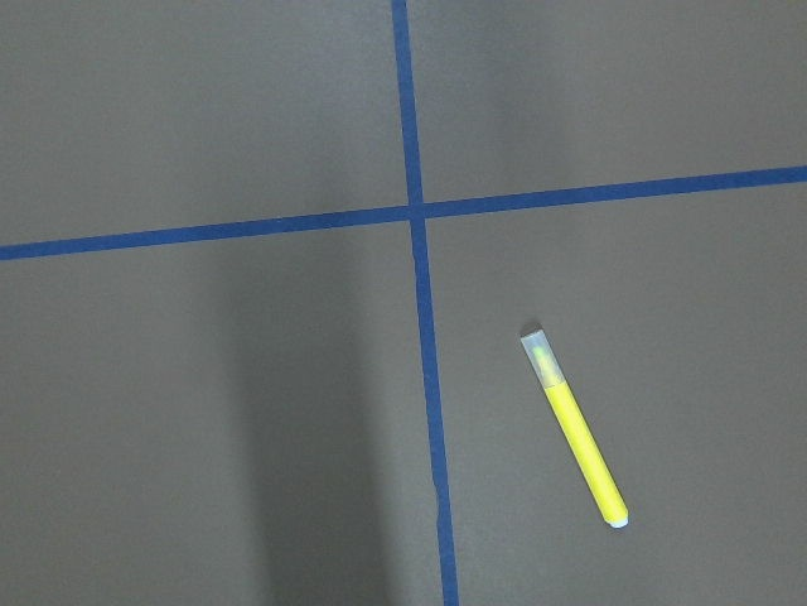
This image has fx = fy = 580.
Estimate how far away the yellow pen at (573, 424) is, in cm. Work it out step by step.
True span ≈ 13.5 cm
Edges: (530, 333), (621, 526)
Apparent span = √((621 − 530)² + (526 − 333)²) = 213 px
Depth = focal length × true span ÷ apparent span = 580 × 13.5 ÷ 213 = 36.8 cm
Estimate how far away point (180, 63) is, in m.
0.40
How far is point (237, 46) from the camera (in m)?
0.40
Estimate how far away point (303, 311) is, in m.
0.40
